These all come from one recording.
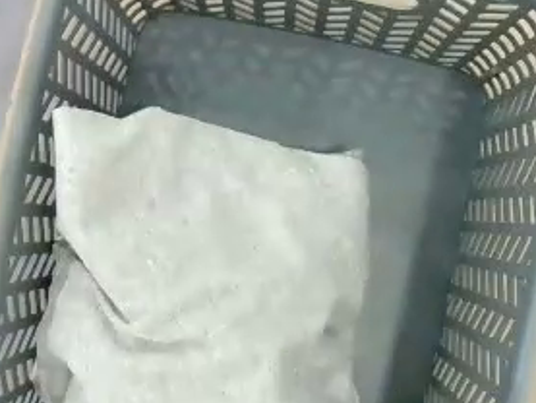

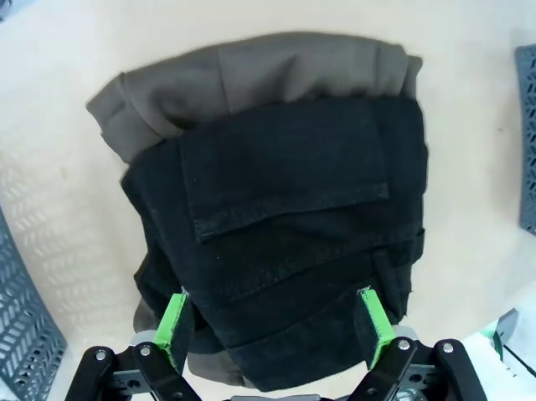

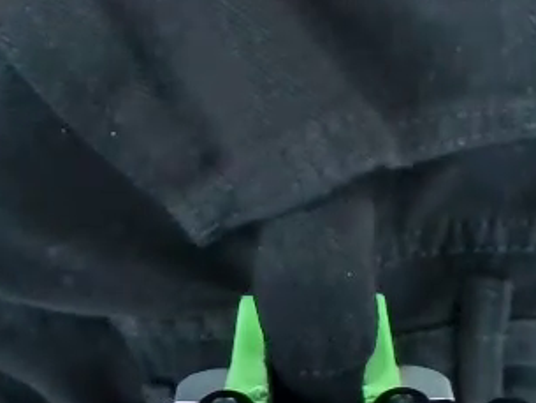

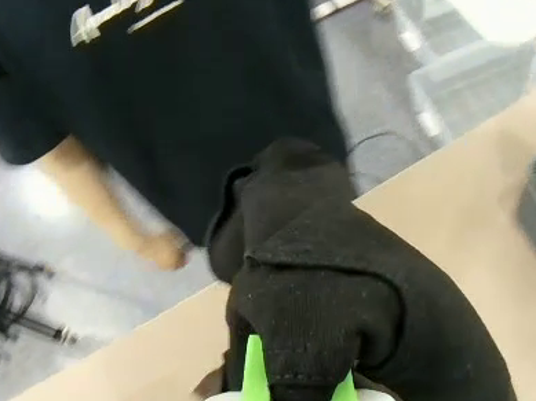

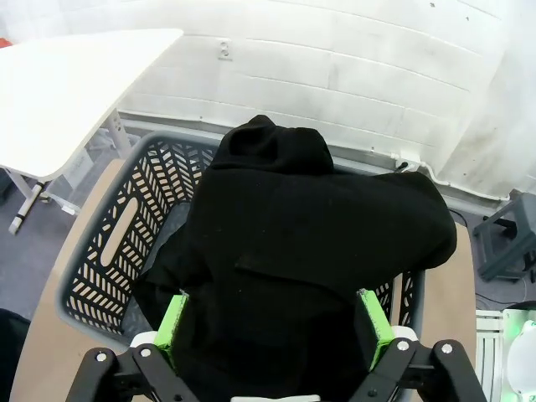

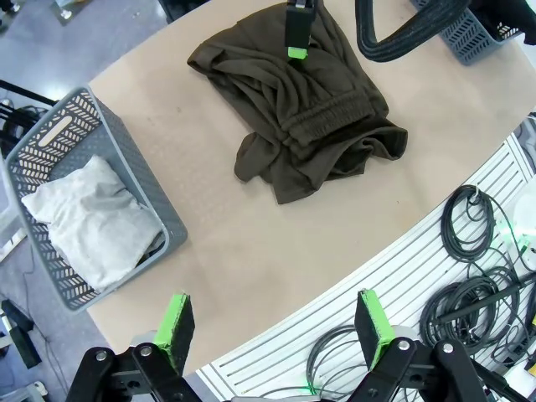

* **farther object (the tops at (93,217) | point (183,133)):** point (183,133)
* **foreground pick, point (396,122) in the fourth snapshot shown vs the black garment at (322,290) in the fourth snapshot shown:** the black garment at (322,290) in the fourth snapshot shown
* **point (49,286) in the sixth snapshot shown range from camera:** 1388 millimeters
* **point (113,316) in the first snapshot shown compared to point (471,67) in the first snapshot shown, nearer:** point (113,316) in the first snapshot shown
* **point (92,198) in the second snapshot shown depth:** 254 millimeters
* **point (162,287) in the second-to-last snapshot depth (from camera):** 265 millimeters
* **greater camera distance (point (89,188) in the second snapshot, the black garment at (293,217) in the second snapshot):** point (89,188) in the second snapshot
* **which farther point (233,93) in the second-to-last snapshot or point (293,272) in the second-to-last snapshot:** point (233,93) in the second-to-last snapshot
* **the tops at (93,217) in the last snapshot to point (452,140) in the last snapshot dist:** 637 millimeters
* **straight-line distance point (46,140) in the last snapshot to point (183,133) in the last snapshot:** 261 millimeters
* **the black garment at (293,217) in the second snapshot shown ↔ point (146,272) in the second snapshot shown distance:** 123 millimeters
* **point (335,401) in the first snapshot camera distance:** 338 millimeters
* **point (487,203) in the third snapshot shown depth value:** 135 millimeters
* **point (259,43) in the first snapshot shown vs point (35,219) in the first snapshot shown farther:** point (259,43) in the first snapshot shown
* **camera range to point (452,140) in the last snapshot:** 500 millimeters
